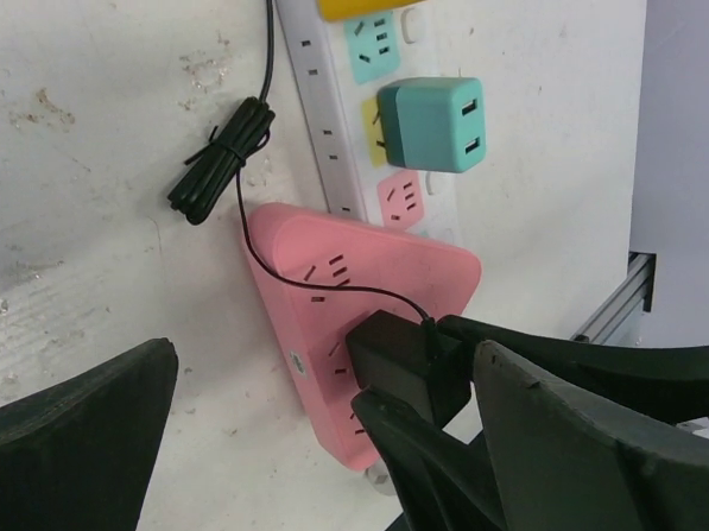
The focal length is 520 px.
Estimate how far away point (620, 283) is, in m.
0.654
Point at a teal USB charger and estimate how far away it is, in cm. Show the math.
Location: (429, 106)
Edges: (383, 128), (485, 122)
Size in pixels = √((485 − 383)² + (128 − 122)²) = 102 px
Actual size ≈ 4.9 cm
Distance from the camera = focal length × actual size / size in pixels = 520 × 4.9 / 102 = 25.0 cm
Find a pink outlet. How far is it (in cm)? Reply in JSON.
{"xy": [400, 196], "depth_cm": 28.5}
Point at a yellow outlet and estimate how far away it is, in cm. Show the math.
Location: (369, 107)
Edges: (368, 99), (379, 167)
Size in pixels = √((379 − 368)² + (167 − 99)²) = 69 px
Actual size ≈ 3.4 cm
Distance from the camera = focal length × actual size / size in pixels = 520 × 3.4 / 69 = 25.6 cm
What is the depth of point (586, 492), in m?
0.080
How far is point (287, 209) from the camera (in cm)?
21.9
